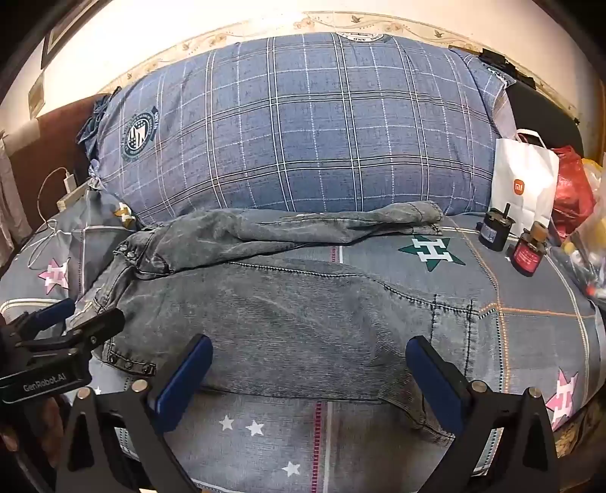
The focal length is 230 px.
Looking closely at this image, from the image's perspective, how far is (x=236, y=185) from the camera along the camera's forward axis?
549mm

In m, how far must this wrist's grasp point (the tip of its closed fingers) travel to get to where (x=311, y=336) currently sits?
0.107

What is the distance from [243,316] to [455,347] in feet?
0.761

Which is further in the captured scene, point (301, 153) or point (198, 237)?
point (301, 153)

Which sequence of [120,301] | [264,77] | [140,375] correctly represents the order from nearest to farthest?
1. [140,375]
2. [120,301]
3. [264,77]

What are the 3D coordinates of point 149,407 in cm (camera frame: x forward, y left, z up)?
(5.9, 5.5, -5.3)

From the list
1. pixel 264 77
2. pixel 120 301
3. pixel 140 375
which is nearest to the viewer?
pixel 140 375

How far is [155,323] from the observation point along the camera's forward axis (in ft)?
0.771

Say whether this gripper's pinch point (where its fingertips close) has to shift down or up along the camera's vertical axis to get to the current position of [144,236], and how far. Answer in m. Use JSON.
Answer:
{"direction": "up", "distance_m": 0.080}

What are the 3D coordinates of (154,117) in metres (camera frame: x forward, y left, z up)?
(0.471, 0.416, 0.404)

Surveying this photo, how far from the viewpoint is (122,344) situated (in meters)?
0.203

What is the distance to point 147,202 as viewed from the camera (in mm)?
554

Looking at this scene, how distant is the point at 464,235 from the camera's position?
1.173 ft

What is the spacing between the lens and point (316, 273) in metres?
0.301

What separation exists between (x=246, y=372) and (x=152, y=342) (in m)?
0.115

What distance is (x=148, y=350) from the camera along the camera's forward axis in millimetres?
201

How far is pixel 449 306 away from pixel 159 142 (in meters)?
0.733

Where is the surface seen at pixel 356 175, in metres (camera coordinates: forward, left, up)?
(0.526, -0.130, 0.204)

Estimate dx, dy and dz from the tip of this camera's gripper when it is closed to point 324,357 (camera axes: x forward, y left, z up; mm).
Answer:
(81, -20, -55)

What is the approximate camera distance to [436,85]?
0.395 meters

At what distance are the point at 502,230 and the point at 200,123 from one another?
71.1cm

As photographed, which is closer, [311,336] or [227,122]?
[311,336]

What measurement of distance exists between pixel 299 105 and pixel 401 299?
1.593ft

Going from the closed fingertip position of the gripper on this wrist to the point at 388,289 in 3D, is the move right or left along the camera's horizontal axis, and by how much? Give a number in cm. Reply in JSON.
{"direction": "right", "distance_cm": 10.2}

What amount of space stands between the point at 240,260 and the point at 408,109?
521 mm

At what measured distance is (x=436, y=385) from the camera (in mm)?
81
